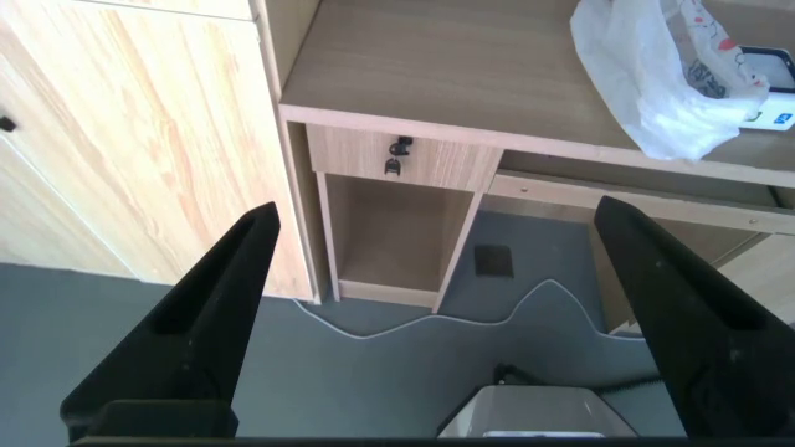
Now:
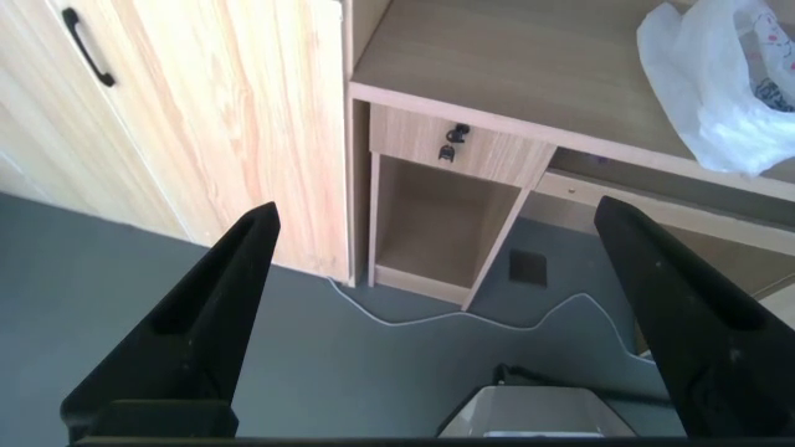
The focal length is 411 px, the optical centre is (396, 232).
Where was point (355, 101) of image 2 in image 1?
[289, 123]
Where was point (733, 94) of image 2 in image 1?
[668, 84]
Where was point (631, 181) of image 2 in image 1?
[581, 174]
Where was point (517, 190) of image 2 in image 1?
[470, 194]
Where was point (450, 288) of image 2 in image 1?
[418, 294]
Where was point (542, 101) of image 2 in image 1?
[483, 103]
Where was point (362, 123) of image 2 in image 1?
[299, 145]
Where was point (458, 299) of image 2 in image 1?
[428, 303]
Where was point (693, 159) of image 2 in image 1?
[638, 150]
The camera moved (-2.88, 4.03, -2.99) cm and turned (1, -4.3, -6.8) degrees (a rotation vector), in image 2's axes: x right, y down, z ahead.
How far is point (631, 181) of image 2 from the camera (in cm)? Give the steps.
Match in image 1: (581, 174)
Lens distortion: small
With the camera's turn undone = (581, 174) rotated by (-1, 4.3, 6.8) degrees = (624, 204)
Parallax in y = 204 − 181 = 23 px
Pixels from centre = 204 − 232 = -28 px
Depth = (focal length × move down − pixels from centre × move ahead) / parallax = (411 × 4.03 − (-28) × (-2.99)) / 23 = (1656.33 − 83.72) / 23 = 1572.61 / 23 = 68.4 cm
